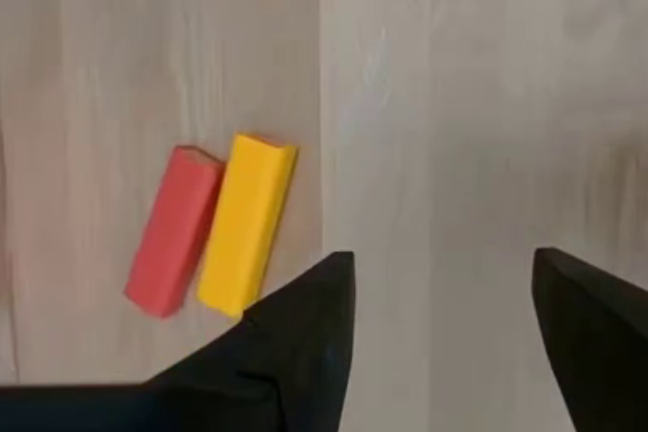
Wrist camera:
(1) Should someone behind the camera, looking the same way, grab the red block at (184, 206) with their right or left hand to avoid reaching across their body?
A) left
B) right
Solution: A
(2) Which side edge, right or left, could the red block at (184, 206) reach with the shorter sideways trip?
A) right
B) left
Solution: B
